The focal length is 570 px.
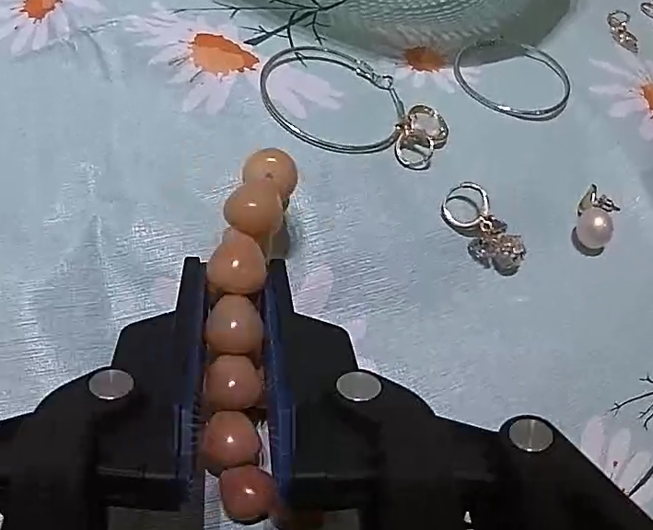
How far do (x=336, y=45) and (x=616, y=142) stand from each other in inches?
4.17

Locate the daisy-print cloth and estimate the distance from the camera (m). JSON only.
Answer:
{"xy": [9, 198], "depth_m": 0.133}

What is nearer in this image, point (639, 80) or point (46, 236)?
point (46, 236)

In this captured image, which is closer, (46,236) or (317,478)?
(317,478)

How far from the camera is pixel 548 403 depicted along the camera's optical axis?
0.138m

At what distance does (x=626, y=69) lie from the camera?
0.202 meters

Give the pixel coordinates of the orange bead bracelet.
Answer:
(243, 262)

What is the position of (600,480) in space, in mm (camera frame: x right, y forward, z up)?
(39, 70, -32)

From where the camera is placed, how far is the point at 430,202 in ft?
0.515

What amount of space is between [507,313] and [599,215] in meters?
0.046

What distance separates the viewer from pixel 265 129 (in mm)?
157

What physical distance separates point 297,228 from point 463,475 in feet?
0.277

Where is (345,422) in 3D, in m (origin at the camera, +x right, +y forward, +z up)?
(0.003, 0.083, -0.024)

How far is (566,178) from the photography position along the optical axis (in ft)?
0.554

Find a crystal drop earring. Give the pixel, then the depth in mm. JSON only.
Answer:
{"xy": [484, 226], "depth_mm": 156}

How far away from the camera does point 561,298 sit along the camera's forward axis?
151 mm

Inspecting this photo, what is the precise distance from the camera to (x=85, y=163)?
0.142 m

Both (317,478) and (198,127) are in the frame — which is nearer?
(317,478)

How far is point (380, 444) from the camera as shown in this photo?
76mm

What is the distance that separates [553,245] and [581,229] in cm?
1.1
